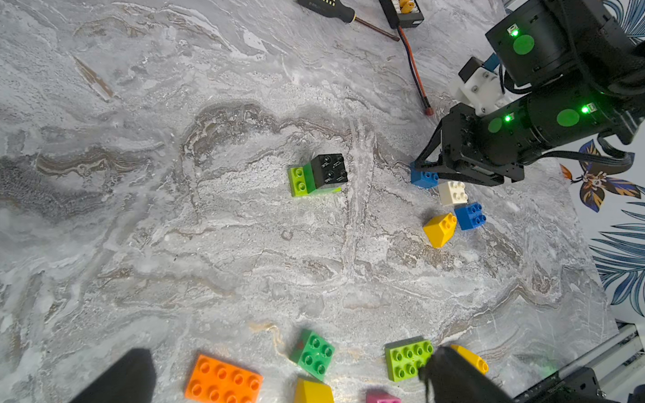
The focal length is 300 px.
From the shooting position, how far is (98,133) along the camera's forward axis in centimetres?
26.4

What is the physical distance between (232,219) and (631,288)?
0.797m

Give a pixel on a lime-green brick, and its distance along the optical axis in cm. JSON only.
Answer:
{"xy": [300, 178], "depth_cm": 35.6}

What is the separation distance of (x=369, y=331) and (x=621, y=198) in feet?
2.071

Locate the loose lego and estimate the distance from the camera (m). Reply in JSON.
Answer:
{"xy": [225, 383], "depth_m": 0.266}

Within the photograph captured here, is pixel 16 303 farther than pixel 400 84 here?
No

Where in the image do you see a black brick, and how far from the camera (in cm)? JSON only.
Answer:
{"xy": [328, 168], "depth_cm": 33.8}

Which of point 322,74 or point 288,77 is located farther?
point 322,74

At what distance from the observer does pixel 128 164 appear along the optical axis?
27.1 cm

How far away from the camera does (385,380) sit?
35.8 centimetres

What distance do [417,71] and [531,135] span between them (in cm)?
24.2

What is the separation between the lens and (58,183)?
241mm

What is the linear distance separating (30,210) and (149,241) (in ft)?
0.308

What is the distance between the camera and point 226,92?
0.339 m

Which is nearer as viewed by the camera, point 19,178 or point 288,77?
point 19,178

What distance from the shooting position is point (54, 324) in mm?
221

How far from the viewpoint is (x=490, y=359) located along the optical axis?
0.446m

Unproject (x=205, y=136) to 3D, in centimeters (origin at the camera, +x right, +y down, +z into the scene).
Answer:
(-12.8, -6.6, 31.5)

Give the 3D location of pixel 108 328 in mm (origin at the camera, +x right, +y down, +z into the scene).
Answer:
(-179, 99, 238)

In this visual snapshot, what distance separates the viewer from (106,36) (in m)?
0.286
